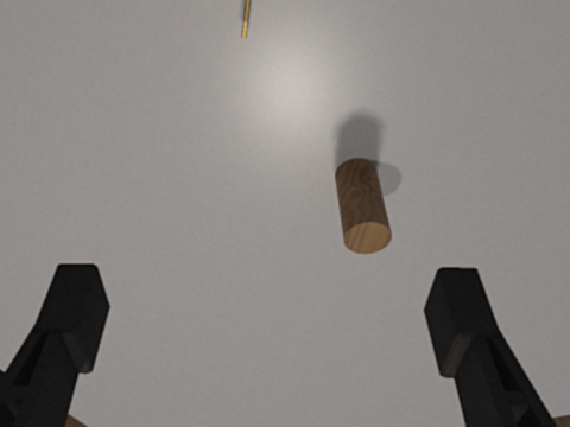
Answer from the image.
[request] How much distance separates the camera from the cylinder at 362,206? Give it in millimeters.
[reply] Approximately 348 mm
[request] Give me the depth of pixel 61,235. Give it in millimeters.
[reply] Approximately 431 mm
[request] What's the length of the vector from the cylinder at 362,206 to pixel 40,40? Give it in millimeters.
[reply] Approximately 220 mm
